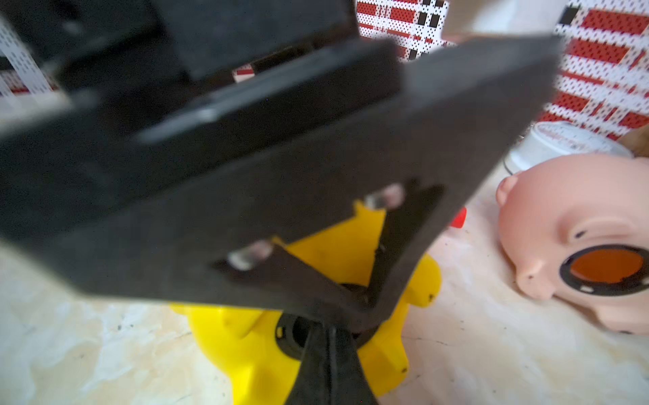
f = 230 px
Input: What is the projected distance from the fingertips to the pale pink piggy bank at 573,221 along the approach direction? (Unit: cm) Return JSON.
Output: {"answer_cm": 5.4}
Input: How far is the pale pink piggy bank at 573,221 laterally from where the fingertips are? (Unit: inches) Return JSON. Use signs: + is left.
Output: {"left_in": -5.8}
